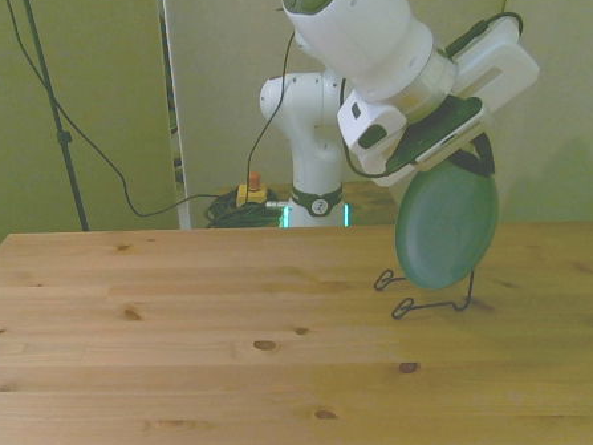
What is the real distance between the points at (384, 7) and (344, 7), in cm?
3.7
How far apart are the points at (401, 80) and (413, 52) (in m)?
0.025
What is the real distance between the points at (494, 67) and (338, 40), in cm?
17.8
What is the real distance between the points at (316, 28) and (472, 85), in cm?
19.1
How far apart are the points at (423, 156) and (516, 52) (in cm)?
13.4
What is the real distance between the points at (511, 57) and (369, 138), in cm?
15.0
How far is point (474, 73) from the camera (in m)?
0.508
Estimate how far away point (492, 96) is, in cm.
53.1
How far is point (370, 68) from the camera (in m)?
0.464
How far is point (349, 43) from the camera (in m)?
0.443
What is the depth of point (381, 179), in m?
0.607
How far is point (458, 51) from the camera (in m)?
0.501
